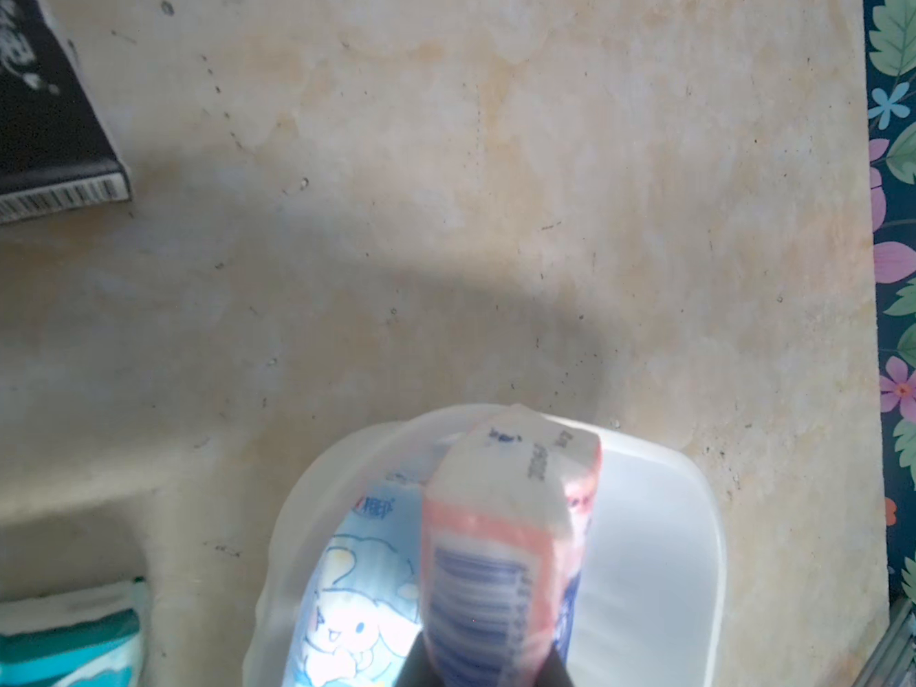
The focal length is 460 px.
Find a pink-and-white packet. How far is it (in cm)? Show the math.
Position in the image: (526, 553)
Opposite edges: (420, 589), (557, 618)
Size in pixels = sqrt((557 - 420)^2 + (618 - 589)^2) = 140 px
Real size: about 2.2 cm
Depth = focal length * real size / size in pixels = 460 * 2.2 / 140 = 7.2 cm
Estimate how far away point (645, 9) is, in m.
0.23
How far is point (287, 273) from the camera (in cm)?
14.6
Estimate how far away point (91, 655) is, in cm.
10.3
